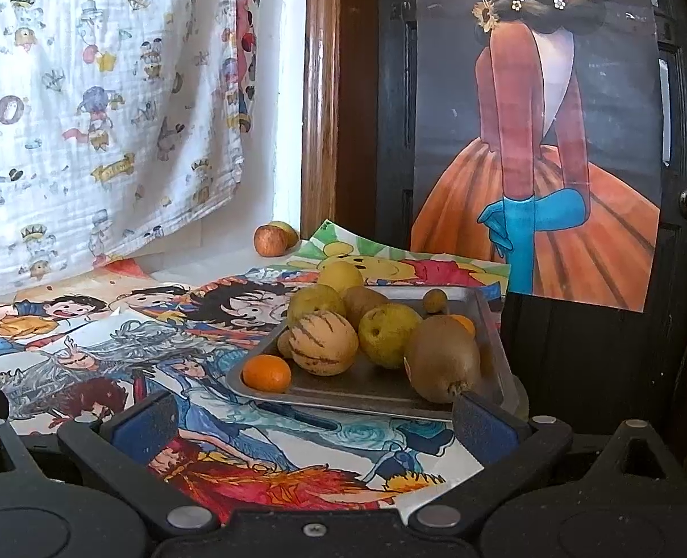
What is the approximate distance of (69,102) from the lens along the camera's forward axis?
0.40m

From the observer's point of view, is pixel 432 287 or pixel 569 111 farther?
pixel 569 111

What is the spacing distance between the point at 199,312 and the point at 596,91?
90.0 centimetres

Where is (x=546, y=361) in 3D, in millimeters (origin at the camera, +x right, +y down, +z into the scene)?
(487, 191, 920)

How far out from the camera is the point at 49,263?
0.41m

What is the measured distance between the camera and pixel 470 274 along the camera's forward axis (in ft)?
2.21

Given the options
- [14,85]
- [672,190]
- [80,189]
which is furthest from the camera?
[672,190]

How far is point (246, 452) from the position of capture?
219 millimetres

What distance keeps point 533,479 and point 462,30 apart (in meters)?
1.01

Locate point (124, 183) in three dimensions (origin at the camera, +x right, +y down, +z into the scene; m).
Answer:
(-0.286, -0.128, 0.495)

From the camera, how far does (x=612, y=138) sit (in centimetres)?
75.6

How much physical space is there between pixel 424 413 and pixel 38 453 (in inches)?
8.92

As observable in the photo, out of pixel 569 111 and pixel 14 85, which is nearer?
pixel 14 85

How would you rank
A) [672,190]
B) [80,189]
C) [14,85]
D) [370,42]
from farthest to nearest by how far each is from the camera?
1. [370,42]
2. [672,190]
3. [80,189]
4. [14,85]

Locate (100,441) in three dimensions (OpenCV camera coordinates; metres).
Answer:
(-0.048, 0.032, 0.070)

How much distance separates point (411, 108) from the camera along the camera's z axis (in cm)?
93.0

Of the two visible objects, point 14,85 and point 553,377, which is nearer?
point 14,85

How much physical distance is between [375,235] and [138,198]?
0.62 meters

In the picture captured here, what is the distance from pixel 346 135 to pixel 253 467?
2.480 ft

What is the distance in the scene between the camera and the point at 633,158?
0.74 meters

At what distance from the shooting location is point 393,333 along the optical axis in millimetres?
306

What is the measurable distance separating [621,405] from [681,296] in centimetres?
30.4

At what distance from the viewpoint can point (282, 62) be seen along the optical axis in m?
0.80
